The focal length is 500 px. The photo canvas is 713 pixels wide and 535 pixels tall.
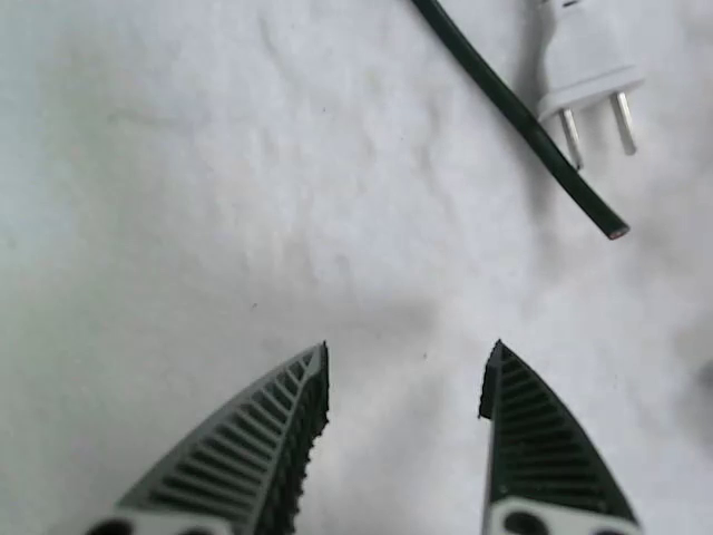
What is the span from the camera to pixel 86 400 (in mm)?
165

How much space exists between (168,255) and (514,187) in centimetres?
10.2

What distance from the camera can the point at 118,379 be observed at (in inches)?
6.38

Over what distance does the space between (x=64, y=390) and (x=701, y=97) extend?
0.203 meters

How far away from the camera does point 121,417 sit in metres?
0.163

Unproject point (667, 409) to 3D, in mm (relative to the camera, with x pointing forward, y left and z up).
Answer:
(133, -82, -37)

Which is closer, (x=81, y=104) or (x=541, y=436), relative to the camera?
(x=541, y=436)

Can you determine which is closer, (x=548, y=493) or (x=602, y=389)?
(x=548, y=493)

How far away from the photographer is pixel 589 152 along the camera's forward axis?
128mm

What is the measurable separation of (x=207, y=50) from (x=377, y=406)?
0.369ft

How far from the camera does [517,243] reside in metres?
0.134

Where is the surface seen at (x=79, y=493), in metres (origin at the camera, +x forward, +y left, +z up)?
(0.170, 0.094, -0.075)

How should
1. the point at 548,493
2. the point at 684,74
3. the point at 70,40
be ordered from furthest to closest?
the point at 70,40, the point at 684,74, the point at 548,493

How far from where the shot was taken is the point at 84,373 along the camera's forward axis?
164 millimetres

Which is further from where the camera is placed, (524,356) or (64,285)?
(64,285)

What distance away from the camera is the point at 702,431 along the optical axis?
0.435 feet

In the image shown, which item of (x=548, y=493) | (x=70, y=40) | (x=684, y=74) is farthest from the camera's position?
(x=70, y=40)

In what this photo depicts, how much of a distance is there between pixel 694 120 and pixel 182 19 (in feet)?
0.452

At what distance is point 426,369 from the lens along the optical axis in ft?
0.470

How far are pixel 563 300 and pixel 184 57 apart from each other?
125 millimetres

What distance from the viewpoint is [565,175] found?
0.407 ft

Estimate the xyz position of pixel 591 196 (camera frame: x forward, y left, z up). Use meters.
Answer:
(0.123, -0.057, 0.018)

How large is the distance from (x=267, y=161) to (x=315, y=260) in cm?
3.1
